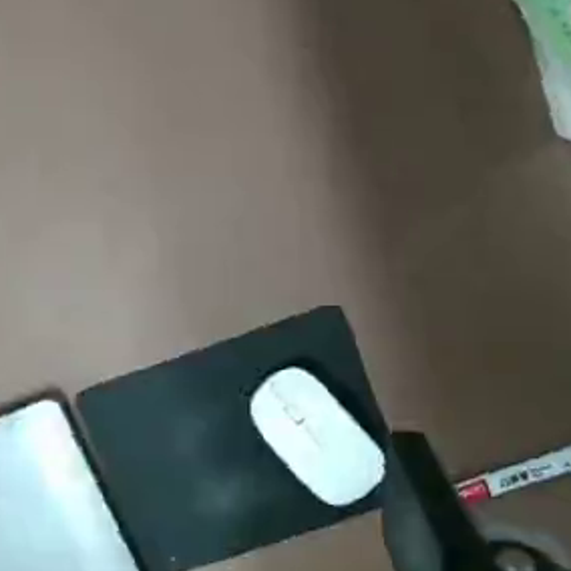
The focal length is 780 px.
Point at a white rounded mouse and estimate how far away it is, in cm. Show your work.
Pixel: (308, 429)
Edges: (264, 382), (366, 492)
Size in pixels = √((366 − 264)² + (492 − 382)²) = 150 px
True size ≈ 11.1 cm
Depth = focal length × true size ÷ size in pixels = 780 × 11.1 ÷ 150 = 57.7 cm
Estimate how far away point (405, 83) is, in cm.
53.7
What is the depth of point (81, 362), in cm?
57.1
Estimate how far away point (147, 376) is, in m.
0.569
